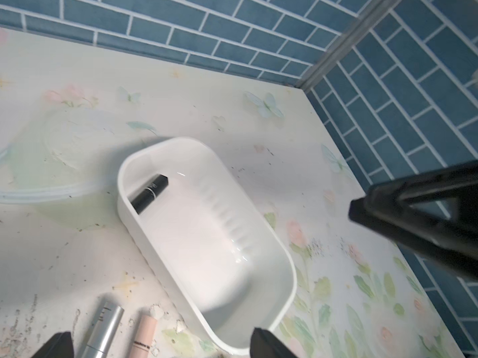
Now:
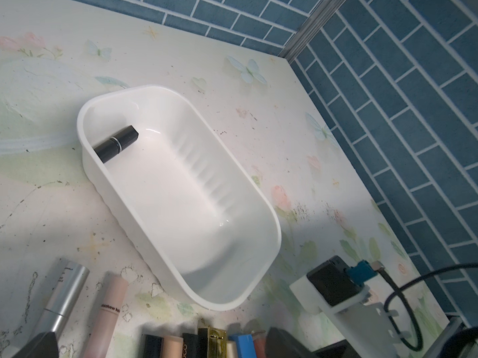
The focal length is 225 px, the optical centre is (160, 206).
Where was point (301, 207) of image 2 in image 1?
[316, 242]
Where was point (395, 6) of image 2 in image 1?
[412, 47]
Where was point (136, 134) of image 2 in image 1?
[166, 182]
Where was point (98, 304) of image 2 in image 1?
[131, 340]
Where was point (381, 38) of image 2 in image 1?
[397, 76]
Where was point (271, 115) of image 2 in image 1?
[287, 149]
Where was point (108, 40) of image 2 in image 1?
[137, 85]
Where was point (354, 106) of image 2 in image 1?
[370, 139]
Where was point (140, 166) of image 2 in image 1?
[165, 207]
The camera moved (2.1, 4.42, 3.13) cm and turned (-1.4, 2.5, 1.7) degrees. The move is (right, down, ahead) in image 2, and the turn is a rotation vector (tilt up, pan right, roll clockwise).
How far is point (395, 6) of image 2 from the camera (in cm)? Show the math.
Same point in image 1: (412, 47)
Lens distortion: small, but non-square pixels can throw off triangulation
Depth ≈ 48.9 cm
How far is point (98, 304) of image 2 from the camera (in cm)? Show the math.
Same point in image 1: (131, 340)
Lens distortion: small, but non-square pixels can throw off triangulation
Depth ≈ 22.7 cm
